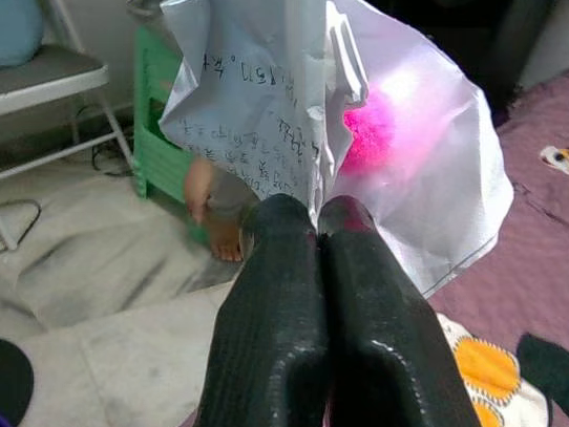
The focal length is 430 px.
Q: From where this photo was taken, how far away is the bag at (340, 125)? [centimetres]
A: About 10.9 cm from the camera.
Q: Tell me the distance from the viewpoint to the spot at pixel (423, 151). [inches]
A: About 4.6 in from the camera.
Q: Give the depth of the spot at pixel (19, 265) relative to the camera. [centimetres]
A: Looks like 104.8 cm.
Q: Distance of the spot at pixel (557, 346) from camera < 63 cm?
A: yes
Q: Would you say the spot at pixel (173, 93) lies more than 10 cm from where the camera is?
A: yes
